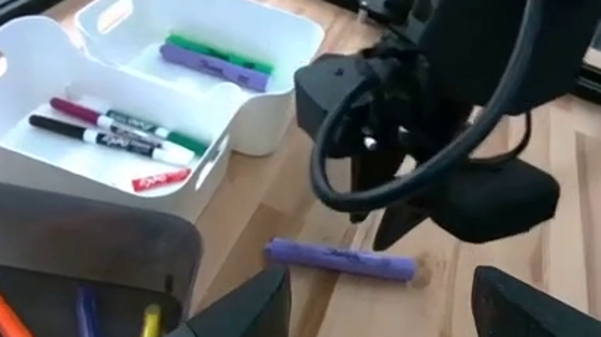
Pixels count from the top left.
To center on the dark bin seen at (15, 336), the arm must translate left.
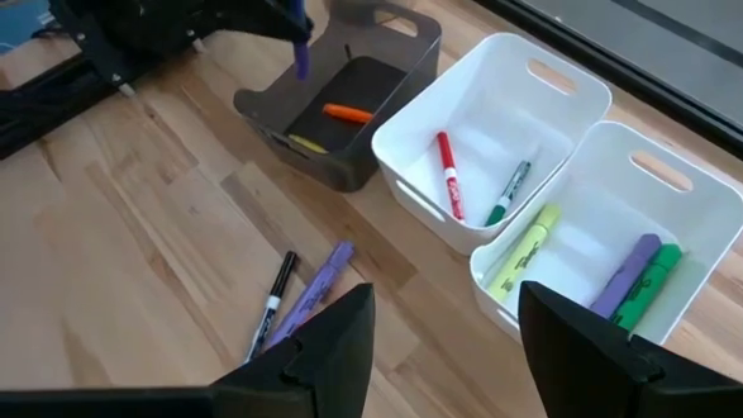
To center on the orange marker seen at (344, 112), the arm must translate left.
